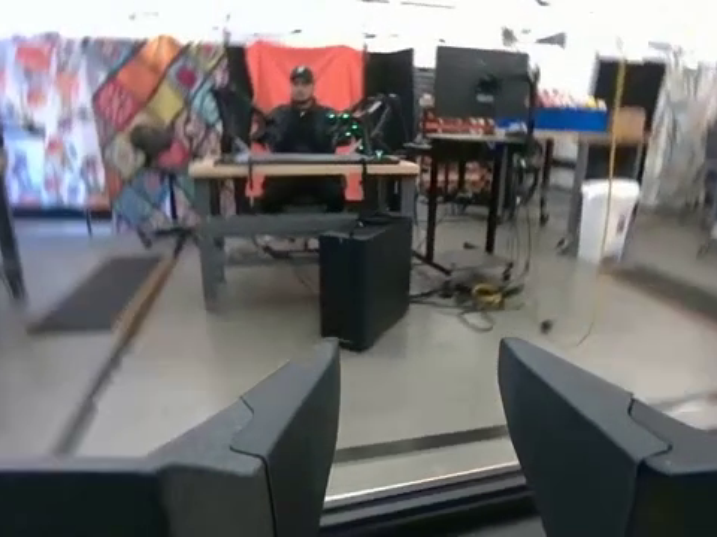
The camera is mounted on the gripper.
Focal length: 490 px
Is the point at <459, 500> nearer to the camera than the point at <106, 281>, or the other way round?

point at <459, 500>

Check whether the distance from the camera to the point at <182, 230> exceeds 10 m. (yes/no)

no

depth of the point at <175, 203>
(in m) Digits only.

4.04

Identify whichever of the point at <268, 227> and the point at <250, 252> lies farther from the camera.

point at <250, 252>

